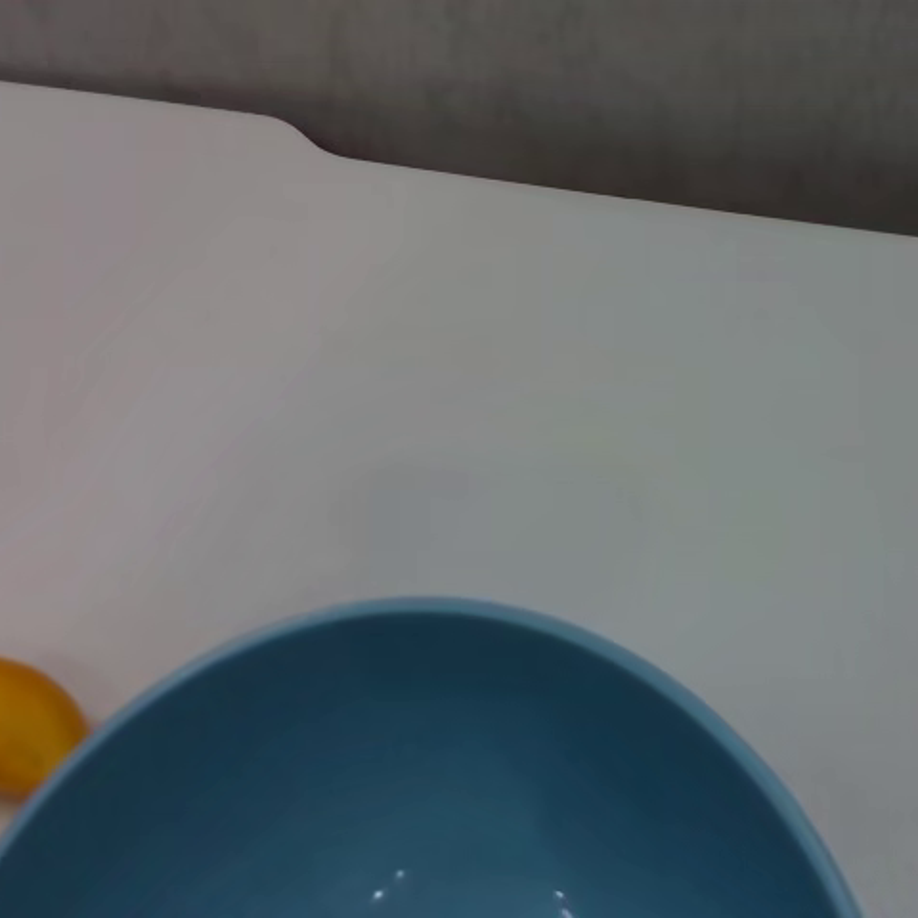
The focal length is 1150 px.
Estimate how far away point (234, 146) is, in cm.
57.7
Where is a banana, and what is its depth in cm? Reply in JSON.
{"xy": [10, 725], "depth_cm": 32.1}
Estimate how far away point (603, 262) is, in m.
0.483
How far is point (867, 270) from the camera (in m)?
0.462
